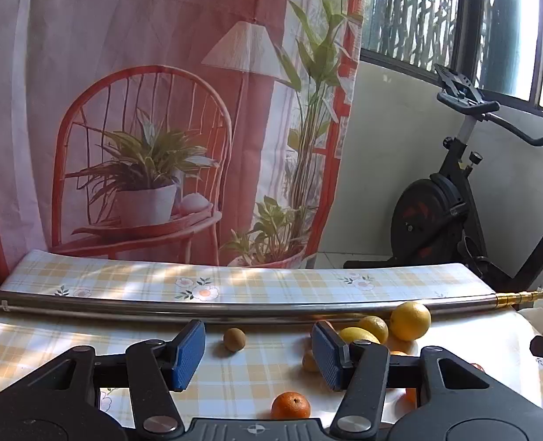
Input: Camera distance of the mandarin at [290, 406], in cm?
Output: about 26.9 centimeters
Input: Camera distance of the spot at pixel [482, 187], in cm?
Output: about 129.2 centimeters
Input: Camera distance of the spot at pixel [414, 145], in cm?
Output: about 154.3 centimeters
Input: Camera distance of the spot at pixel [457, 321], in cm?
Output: about 47.1 centimeters
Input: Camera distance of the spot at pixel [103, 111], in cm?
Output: about 51.6 centimeters
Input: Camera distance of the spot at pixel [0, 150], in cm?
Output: about 39.6 centimeters
